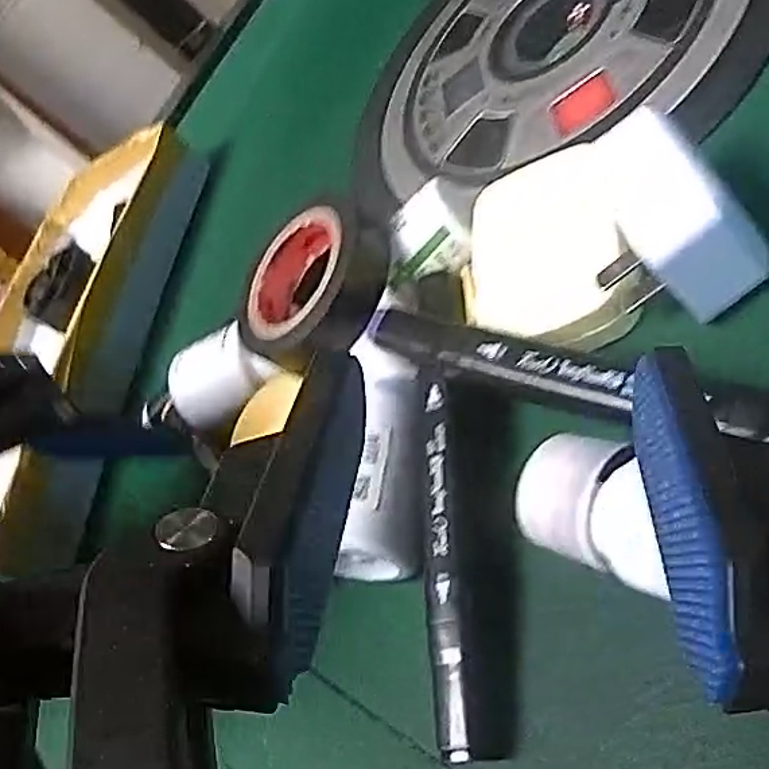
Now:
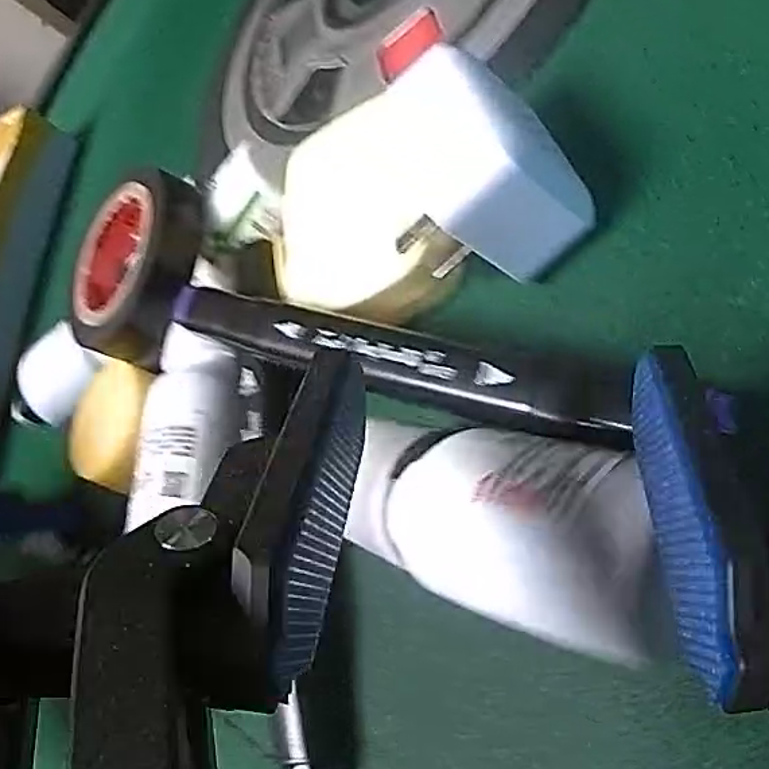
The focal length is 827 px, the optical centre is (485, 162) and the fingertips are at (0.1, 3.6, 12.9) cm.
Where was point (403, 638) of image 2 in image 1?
[578, 634]
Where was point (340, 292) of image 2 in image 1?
[531, 321]
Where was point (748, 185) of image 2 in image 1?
out of view
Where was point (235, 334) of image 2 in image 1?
[433, 353]
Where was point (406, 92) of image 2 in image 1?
[613, 145]
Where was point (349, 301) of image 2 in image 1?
[541, 328]
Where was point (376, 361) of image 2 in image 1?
[576, 382]
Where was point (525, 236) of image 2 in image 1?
[713, 280]
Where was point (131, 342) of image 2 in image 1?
[301, 356]
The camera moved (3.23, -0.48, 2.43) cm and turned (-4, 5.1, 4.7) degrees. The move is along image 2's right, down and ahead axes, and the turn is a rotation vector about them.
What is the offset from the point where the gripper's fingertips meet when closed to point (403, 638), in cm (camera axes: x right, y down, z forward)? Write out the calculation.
In image 1: (578, 634)
Lens distortion: too large to triangulate
Depth by eye ≈ 16.3 cm
Right of the camera ≈ -1.8 cm
Down from the camera ≈ 10.7 cm
From the fingertips = (right, down, depth) − fingertips = (-1.8, 10.7, 16.3) − (0.1, 3.6, 12.9) = (-1.9, 7.1, 3.4) cm
Would closing now pinch that exact spot? no
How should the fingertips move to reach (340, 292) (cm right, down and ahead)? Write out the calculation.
In image 1: (531, 321)
Lens distortion: small
Without the rotation = (531, 321) rotated by (4, -5.1, -4.7) degrees = (468, 260)
Shift in x = 468 − 340 = 128 px
Pixels from centre = 468 − 485 = -17 px
Depth = (focal length × move right − pixels from centre × move ahead) / shift = (827 × 3.23 − (-17) × 2.43) / 128 = (2671.21 − (-41.31)) / 128 = 2712.52 / 128 = 21.2 cm
Right of the camera = (x − centre x) × depth / focal length = (340 − 485) × 21.2 / 827 = -3.7 cm
Down from the camera = (y − centre y) × depth / focal length = (292 − 162) × 21.2 / 827 = 3.3 cm
From the fingertips = (right, down, depth) − fingertips = (-3.7, 3.3, 21.2) − (0.1, 3.6, 12.9) = (-3.8, -0.3, 8.3) cm
Would closing now pinch that exact spot? no
